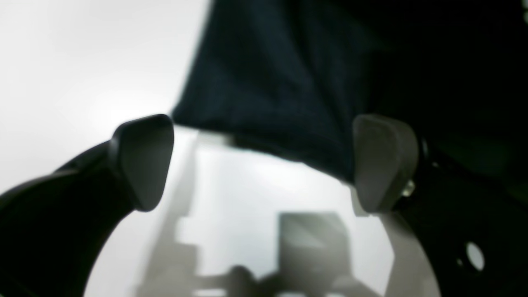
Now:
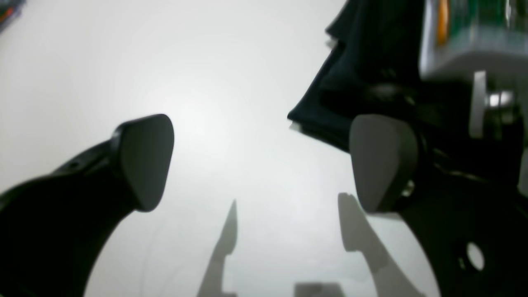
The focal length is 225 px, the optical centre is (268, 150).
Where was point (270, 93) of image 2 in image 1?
[135, 68]
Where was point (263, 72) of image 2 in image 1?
[121, 35]
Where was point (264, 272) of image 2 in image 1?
out of view
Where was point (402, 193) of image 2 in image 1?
on the gripper
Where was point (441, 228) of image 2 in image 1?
on the gripper
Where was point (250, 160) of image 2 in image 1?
hidden
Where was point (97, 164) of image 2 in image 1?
on the gripper
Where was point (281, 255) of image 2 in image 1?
out of view
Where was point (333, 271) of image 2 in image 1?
out of view
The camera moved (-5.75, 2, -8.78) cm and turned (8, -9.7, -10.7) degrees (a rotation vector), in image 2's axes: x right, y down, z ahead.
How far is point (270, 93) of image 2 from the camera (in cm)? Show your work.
In image 1: (135, 68)
Lens distortion: small
Without the rotation = (135, 68) rotated by (-8, 9.7, 10.7) degrees = (199, 89)
Shift in x = 199 - 270 = -71 px
Pixels from centre = 199 - 268 = -69 px
Depth = (focal length * move right - pixels from centre * move ahead) / shift = (225 * (-5.75) - (-69) * (-8.78)) / (-71) = (-1293.75 - 605.82) / (-71) = -1899.57 / (-71) = 26.8 cm
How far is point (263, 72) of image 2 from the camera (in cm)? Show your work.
In image 1: (121, 35)
Lens distortion: small
Without the rotation = (121, 35) rotated by (-8, 9.7, 10.7) degrees = (194, 61)
Shift in x = 194 - 263 = -69 px
Pixels from centre = 194 - 268 = -74 px
Depth = (focal length * move right - pixels from centre * move ahead) / shift = (225 * (-5.75) - (-74) * (-8.78)) / (-69) = (-1293.75 - 649.72) / (-69) = -1943.47 / (-69) = 28.2 cm
